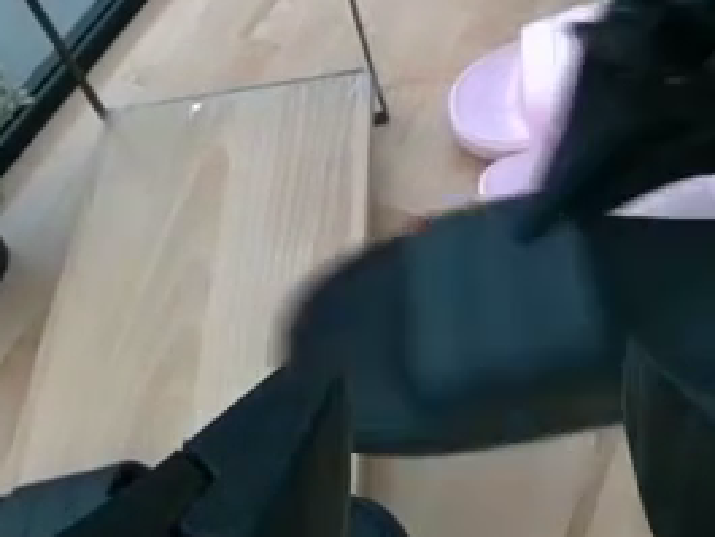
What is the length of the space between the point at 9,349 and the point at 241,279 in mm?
182

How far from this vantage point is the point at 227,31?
72.4 cm

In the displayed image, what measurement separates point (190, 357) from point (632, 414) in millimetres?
415

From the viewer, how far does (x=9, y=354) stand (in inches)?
23.13

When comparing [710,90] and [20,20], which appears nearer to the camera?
[710,90]

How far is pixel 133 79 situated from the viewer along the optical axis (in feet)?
2.35

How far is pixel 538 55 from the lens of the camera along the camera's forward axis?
21.80 inches

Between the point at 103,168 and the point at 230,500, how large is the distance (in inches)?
22.37

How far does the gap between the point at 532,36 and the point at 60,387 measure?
36.4 cm

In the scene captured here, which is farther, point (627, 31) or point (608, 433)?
point (608, 433)

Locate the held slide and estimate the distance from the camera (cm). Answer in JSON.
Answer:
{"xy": [586, 327], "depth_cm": 29.0}

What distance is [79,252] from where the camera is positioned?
0.56m

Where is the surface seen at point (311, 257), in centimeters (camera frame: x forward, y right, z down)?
(51.5, -2.6, -0.7)

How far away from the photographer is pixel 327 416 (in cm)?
8.4

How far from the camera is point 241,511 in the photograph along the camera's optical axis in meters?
0.07

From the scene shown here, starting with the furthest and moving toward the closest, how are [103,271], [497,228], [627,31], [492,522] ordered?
[103,271] → [492,522] → [497,228] → [627,31]

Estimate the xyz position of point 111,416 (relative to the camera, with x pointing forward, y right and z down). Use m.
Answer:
(0.489, -0.133, 0.080)

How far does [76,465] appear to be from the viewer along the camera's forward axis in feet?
1.57
